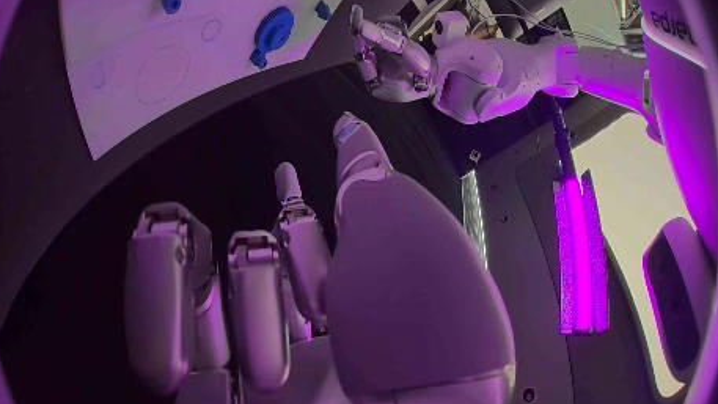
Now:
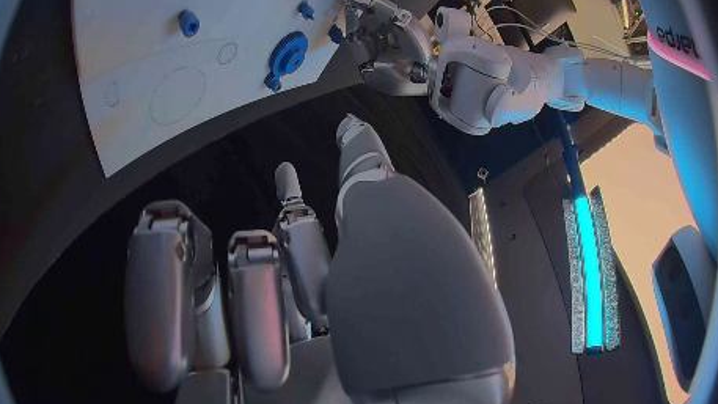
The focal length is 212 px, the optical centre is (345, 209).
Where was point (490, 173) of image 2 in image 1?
[483, 156]
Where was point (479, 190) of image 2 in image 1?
[472, 173]
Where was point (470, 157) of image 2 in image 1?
[463, 142]
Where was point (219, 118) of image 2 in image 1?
[205, 96]
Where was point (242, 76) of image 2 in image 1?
[227, 53]
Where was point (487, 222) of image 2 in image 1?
[479, 206]
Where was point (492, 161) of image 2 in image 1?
[484, 145]
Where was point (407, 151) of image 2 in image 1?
[399, 132]
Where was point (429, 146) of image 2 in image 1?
[421, 127]
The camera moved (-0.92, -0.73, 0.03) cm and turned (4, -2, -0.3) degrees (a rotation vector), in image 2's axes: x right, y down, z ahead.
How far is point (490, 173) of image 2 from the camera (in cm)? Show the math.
In image 1: (483, 156)
Lens distortion: too large to triangulate
Depth by eye ≈ 237.1 cm
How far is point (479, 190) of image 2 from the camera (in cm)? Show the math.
In image 1: (472, 173)
Lens distortion: too large to triangulate
Depth by eye ≈ 247.4 cm
